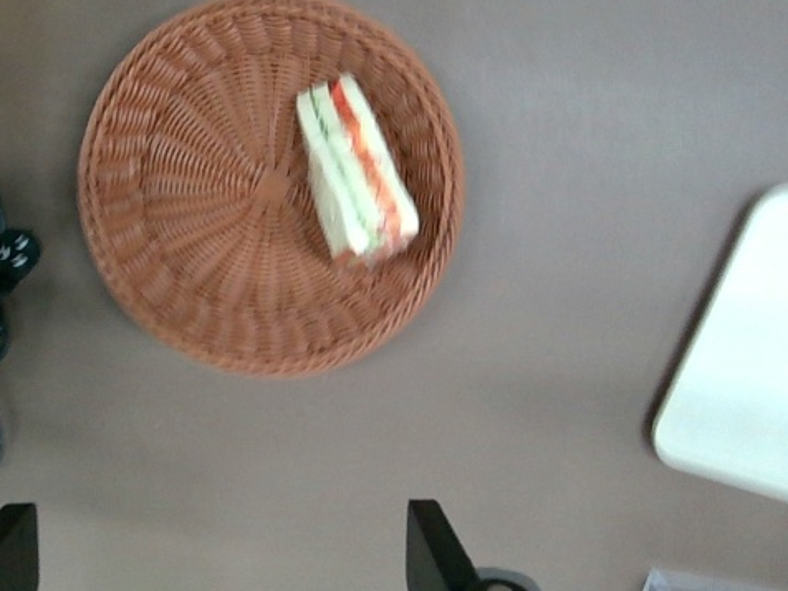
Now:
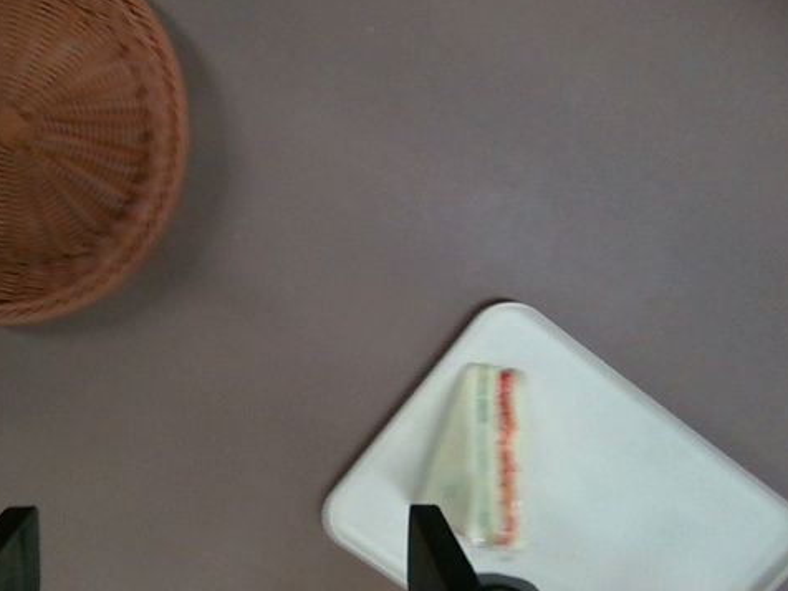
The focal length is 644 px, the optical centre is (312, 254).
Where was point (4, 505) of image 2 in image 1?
[356, 530]
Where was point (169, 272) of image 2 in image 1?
[449, 271]
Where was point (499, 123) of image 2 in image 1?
[721, 23]
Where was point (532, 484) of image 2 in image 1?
out of view
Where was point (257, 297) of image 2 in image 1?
[536, 266]
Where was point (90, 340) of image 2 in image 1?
[393, 357]
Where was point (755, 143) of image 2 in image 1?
out of view
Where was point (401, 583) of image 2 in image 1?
[741, 483]
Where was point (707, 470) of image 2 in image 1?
out of view
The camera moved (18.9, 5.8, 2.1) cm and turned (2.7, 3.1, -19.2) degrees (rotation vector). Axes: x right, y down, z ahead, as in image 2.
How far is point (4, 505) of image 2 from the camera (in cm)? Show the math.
Match in image 1: (356, 530)
Lens distortion: small
With the camera's turn undone = (356, 530) rotated by (-2.7, -3.1, 19.2) degrees = (222, 560)
Shift in x = 222 - 4 = 218 px
Pixels from centre = 222 - 312 = -90 px
Depth = (focal length × move right - pixels from centre × move ahead) / shift = (644 × 18.9 - (-90) × 2.1) / 218 = (12171.6 - (-189)) / 218 = 12360.6 / 218 = 56.7 cm
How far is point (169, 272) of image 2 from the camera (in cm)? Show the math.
Match in image 1: (449, 271)
Lens distortion: small
With the camera's turn undone = (449, 271) rotated by (-2.7, -3.1, 19.2) degrees = (396, 339)
Shift in x = 396 - 169 = 227 px
Pixels from centre = 396 - 312 = 84 px
Depth = (focal length × move right - pixels from centre × move ahead) / shift = (644 × 18.9 - 84 × 2.1) / 227 = (12171.6 - 176.4) / 227 = 11995.2 / 227 = 52.8 cm
